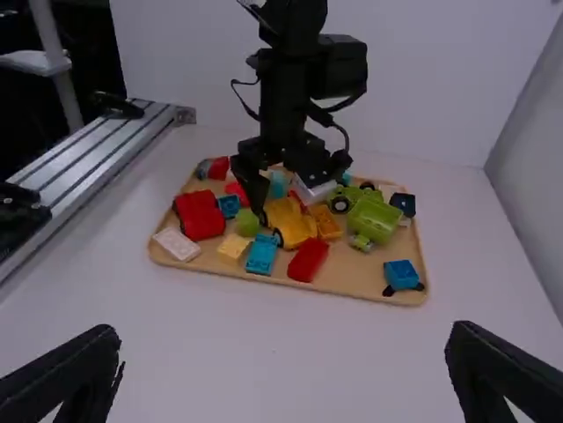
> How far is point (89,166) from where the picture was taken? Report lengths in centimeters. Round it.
55
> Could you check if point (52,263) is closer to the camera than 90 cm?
yes
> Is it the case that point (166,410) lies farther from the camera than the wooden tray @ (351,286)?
no
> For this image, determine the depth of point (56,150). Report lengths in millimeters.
577
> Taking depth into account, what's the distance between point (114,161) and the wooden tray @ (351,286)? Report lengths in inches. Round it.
17
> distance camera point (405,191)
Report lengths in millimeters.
616
